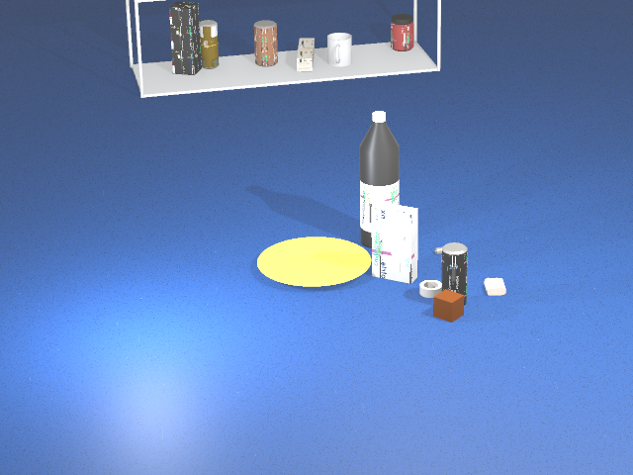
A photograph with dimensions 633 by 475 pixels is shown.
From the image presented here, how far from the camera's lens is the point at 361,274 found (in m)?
3.759

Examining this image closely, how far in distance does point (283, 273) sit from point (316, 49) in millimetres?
1499

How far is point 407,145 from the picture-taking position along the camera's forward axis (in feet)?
14.678

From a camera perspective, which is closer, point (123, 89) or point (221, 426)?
point (221, 426)

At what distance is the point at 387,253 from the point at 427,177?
1.894 ft

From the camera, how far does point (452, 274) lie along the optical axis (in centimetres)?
360.3

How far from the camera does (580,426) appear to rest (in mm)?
3209

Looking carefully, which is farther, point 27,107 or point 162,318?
point 27,107

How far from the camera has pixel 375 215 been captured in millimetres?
3724

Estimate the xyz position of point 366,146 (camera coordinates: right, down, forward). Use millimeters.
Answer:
(110, -200, 3829)

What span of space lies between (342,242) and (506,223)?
404mm

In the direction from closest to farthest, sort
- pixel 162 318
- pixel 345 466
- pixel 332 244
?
pixel 345 466, pixel 162 318, pixel 332 244

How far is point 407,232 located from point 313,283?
234mm

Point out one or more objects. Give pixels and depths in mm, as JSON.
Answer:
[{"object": "bottle", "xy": [377, 172], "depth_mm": 3836}, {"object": "can", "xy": [454, 268], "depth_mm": 3597}]

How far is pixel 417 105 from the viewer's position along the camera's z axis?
474.0 centimetres

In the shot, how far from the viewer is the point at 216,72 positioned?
4989mm

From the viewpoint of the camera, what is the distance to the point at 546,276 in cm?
377.3

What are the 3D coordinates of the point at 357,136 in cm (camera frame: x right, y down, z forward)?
(10.8, -26.6, 454.3)
